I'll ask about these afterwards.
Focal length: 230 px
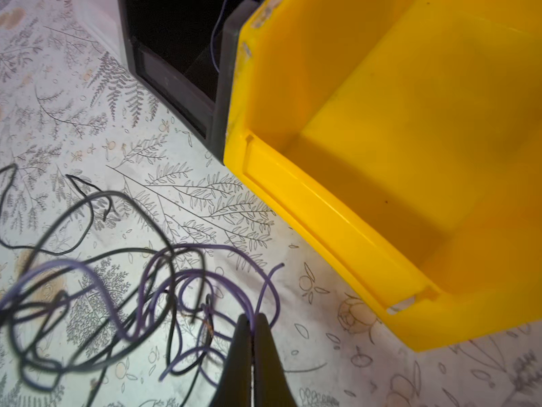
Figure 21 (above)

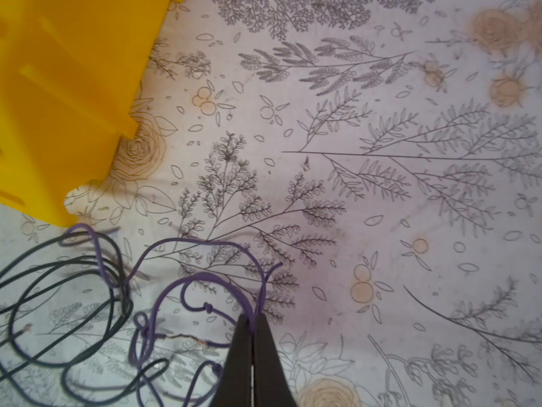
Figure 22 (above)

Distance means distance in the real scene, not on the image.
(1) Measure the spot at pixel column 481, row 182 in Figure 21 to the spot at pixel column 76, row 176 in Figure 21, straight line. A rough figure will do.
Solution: about 12 in
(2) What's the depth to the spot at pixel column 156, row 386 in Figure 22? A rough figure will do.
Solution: about 5 in
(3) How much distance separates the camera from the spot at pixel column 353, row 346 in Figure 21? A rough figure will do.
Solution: about 5 in
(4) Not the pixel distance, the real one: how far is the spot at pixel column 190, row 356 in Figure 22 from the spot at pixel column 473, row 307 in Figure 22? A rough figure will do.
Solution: about 6 in
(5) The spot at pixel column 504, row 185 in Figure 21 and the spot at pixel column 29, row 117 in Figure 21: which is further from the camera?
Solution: the spot at pixel column 29, row 117 in Figure 21
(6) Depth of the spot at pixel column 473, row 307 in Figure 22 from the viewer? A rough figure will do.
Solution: about 5 in
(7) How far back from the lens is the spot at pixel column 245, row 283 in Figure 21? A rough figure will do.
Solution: about 6 in
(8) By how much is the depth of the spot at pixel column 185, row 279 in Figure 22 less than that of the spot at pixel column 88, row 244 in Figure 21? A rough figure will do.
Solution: 2 in
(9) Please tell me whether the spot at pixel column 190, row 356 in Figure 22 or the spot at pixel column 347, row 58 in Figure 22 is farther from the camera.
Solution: the spot at pixel column 347, row 58 in Figure 22
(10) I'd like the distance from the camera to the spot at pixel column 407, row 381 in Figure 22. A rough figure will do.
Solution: about 5 in
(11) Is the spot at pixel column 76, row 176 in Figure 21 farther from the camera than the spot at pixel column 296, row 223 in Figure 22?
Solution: yes
